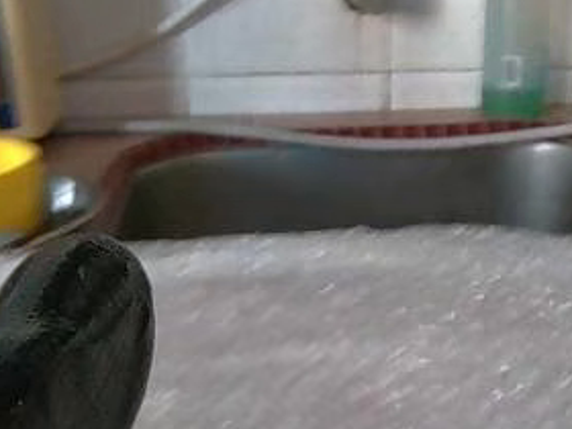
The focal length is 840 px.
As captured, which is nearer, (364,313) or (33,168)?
(364,313)

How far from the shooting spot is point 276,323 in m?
0.315

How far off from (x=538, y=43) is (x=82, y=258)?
68.7cm

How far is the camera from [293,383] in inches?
11.18

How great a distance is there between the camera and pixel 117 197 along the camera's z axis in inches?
23.16

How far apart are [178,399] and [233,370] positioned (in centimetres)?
2.2

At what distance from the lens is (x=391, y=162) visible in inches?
27.64

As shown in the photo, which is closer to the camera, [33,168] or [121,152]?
[33,168]

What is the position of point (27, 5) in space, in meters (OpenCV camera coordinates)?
(-0.182, -0.148, 0.606)

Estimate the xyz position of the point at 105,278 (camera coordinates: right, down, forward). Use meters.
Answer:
(-0.020, 0.007, 0.093)

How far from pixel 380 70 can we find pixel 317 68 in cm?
6.0

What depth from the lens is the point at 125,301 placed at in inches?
3.72

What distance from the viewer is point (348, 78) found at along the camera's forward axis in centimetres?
77.6

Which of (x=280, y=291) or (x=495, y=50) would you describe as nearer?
(x=280, y=291)

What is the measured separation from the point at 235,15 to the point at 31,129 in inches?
8.92

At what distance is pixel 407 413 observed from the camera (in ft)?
0.881

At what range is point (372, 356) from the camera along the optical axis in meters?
0.294

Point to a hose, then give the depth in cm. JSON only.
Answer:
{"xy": [419, 144], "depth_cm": 69.7}
